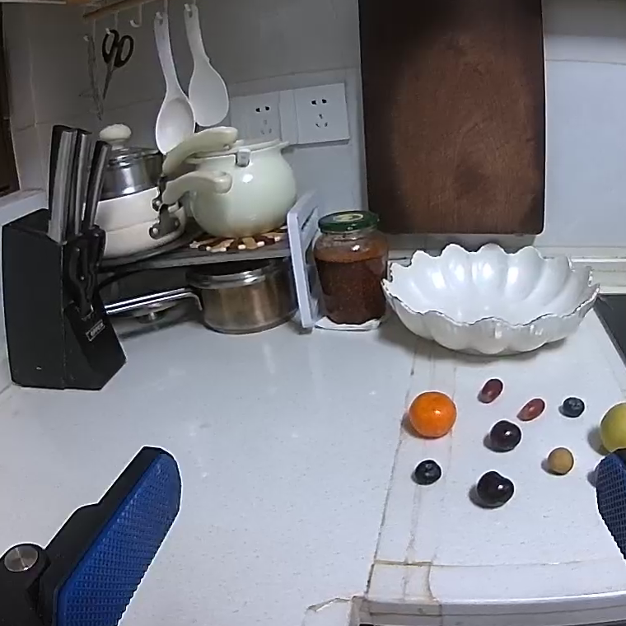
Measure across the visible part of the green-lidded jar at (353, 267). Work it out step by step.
Physical size ~ 9.5 cm
Edges: (316, 267), (386, 267)
Size in pixels = 386 - 316 = 70 px
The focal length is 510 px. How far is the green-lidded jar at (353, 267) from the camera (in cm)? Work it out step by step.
Depth = focal length * physical size / size in pixels = 510 * 9.5 / 70 = 69.2 cm
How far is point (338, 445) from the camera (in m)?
0.469
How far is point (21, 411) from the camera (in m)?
0.528
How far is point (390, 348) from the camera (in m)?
0.646
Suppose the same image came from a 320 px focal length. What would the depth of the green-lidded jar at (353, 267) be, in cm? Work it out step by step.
Depth = focal length * physical size / size in pixels = 320 * 9.5 / 70 = 43.4 cm
